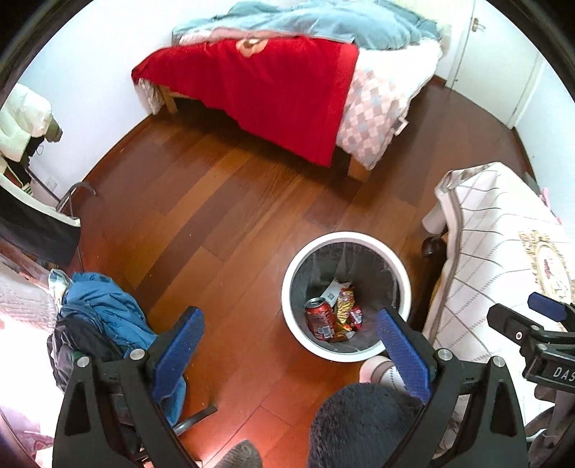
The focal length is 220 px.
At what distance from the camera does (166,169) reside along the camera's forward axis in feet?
3.045

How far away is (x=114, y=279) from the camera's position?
692 mm

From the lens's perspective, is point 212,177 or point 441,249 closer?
point 441,249

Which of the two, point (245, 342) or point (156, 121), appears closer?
point (245, 342)

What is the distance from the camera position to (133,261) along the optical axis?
726 millimetres

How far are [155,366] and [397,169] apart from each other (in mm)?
1036

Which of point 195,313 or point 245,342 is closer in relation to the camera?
point 195,313

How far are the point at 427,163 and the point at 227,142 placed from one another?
39.32 inches

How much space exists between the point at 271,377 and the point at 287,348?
10.2 cm

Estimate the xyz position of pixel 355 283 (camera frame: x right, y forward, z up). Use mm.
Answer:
(176, 570, -105)

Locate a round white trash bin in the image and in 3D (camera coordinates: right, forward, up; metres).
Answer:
[295,324], at (0.009, 0.362, -0.136)

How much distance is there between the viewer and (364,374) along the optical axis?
33.2cm

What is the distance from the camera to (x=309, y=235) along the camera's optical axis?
74.1 centimetres

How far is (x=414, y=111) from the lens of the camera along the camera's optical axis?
111.1 cm

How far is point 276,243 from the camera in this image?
28.91 inches

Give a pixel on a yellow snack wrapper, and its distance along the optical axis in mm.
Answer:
[343,304], 536 mm

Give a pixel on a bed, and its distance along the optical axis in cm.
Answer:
(273, 79), 58.3 cm

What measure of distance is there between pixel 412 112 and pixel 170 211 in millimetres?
1522

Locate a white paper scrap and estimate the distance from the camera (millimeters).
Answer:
(332, 290), 584 millimeters

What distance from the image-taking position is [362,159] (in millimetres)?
632

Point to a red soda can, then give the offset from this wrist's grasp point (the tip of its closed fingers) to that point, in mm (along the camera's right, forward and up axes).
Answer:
(320,319), offset (76, 392, -149)

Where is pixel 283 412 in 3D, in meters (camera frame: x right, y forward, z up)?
(-0.018, 0.506, -0.484)
